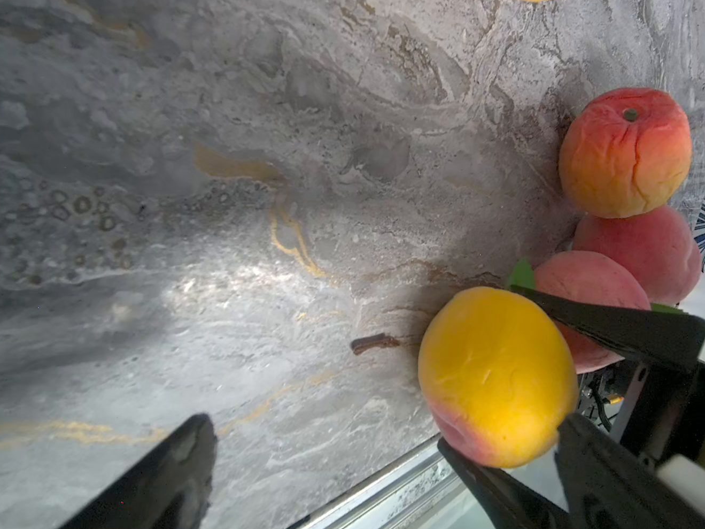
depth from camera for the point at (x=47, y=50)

90 millimetres

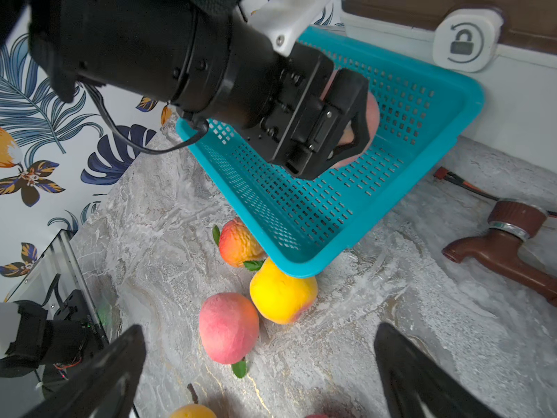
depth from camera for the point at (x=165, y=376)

342 millimetres

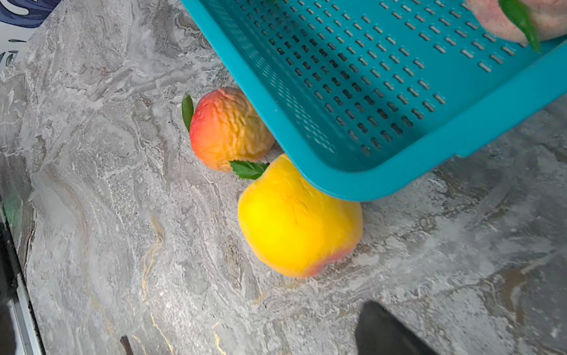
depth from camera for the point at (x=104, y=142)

377 millimetres

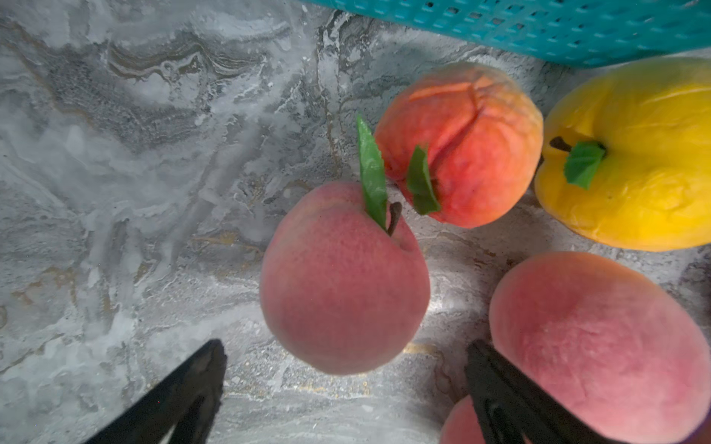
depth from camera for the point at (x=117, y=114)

138 millimetres

